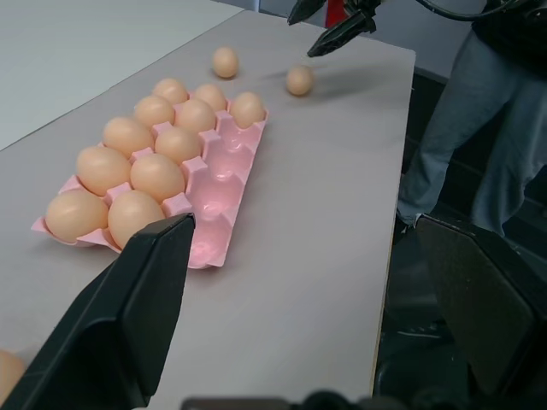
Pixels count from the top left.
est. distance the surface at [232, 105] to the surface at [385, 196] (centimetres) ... 18.6
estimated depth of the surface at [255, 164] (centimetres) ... 35.2
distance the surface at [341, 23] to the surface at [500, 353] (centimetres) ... 42.4
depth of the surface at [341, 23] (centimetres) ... 40.4
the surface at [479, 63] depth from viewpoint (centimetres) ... 89.1
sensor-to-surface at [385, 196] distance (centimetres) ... 33.6
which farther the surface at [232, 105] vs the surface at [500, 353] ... surface at [232, 105]
